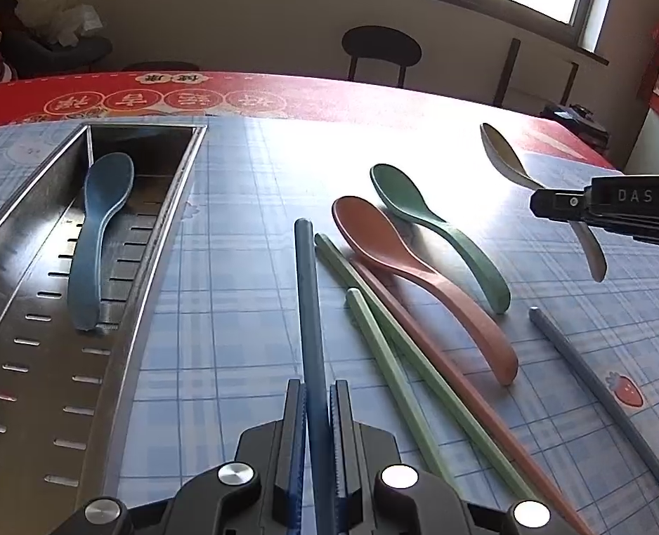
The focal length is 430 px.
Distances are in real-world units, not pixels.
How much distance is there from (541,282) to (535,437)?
13.5 centimetres

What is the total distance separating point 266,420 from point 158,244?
86 mm

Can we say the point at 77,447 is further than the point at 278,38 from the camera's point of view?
No

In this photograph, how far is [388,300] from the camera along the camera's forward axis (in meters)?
0.224

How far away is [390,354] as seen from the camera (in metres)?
0.193

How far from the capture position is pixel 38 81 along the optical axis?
47.6cm

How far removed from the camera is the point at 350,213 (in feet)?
0.866

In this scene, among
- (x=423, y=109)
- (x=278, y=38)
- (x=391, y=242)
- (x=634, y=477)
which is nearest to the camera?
(x=634, y=477)

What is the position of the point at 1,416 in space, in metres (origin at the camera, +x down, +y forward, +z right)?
(0.060, 0.131, -0.133)

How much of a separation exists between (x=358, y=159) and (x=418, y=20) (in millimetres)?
1153

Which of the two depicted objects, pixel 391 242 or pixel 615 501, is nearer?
pixel 615 501

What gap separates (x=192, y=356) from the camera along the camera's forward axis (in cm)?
18.1

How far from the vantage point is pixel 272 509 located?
0.072 metres

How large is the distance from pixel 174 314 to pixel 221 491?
140mm

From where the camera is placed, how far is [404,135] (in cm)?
46.0

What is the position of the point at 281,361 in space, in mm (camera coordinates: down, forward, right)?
(42, 188, -21)

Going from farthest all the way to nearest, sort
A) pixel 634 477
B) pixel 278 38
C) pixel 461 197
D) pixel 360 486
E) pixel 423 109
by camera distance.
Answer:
pixel 278 38 > pixel 423 109 > pixel 461 197 > pixel 634 477 > pixel 360 486

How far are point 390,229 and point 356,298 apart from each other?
65 mm

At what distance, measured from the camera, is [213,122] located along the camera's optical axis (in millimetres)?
399

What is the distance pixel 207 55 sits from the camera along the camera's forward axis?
3.780ft

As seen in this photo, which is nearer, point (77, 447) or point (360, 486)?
point (360, 486)

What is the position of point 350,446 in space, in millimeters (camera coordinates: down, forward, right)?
(40, 90, 5)
